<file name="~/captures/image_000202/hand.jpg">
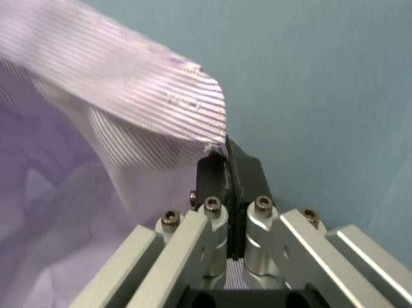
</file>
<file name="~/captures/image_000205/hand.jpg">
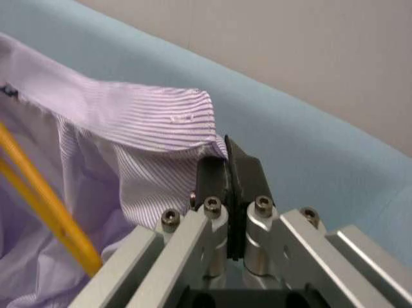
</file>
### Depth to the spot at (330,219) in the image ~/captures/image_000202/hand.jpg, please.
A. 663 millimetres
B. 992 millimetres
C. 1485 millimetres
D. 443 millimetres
D. 443 millimetres

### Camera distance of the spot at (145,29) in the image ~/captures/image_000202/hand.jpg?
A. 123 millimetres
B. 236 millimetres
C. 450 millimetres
C. 450 millimetres

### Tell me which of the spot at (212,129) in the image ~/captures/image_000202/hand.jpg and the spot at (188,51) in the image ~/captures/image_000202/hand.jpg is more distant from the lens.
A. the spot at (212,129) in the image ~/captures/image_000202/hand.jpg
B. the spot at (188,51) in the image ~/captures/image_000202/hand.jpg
B. the spot at (188,51) in the image ~/captures/image_000202/hand.jpg

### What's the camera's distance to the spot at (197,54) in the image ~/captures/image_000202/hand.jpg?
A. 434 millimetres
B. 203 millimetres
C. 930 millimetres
A. 434 millimetres

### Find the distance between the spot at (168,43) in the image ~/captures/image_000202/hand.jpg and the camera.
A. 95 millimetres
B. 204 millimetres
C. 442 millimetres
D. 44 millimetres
C. 442 millimetres

